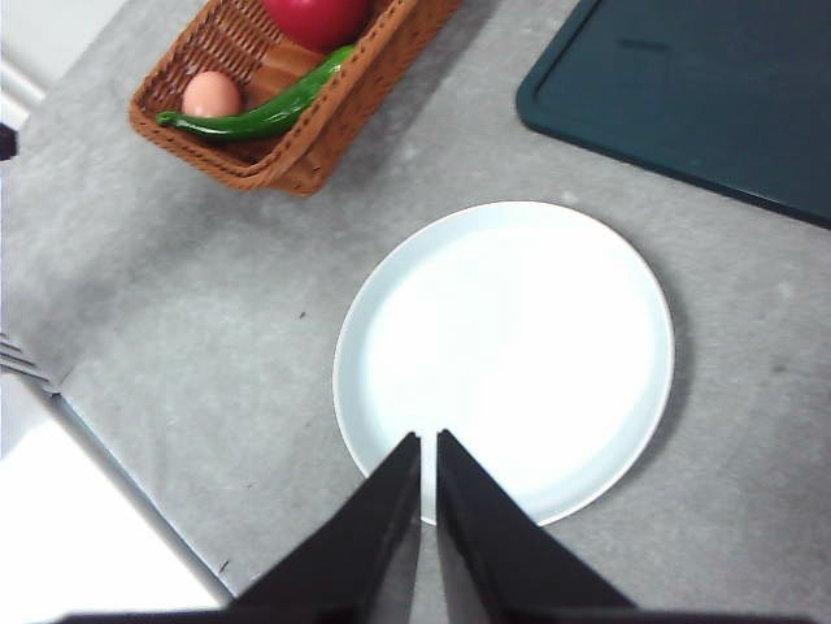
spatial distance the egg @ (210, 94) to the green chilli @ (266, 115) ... 6 centimetres
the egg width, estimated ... 4 centimetres
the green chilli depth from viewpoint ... 43 centimetres
